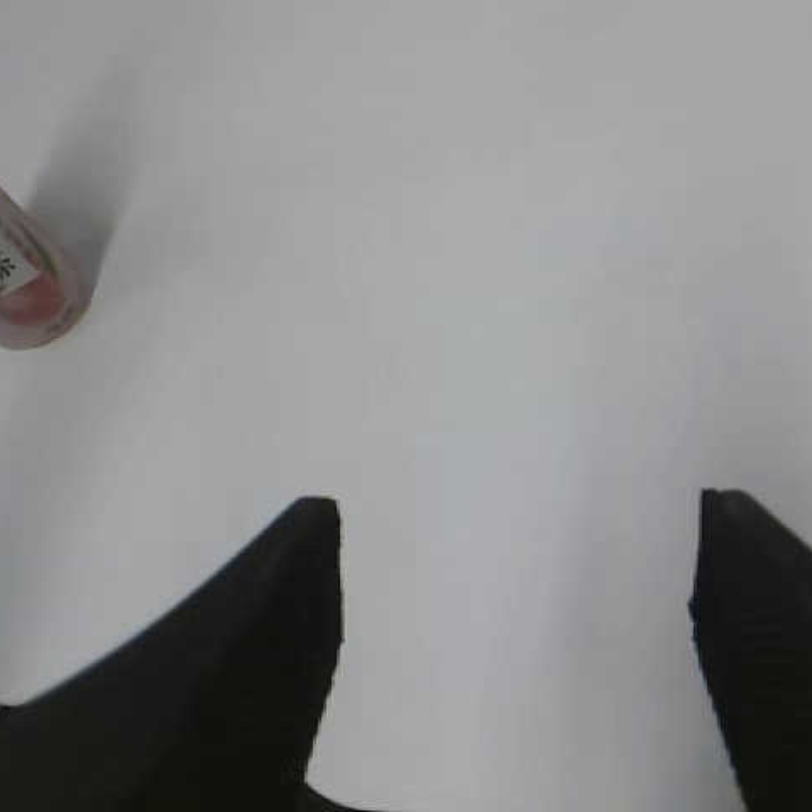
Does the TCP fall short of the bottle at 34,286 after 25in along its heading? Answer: no
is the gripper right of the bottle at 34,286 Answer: yes
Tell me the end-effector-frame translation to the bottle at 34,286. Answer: 9.7in left, 2.5in down, 12.7in forward
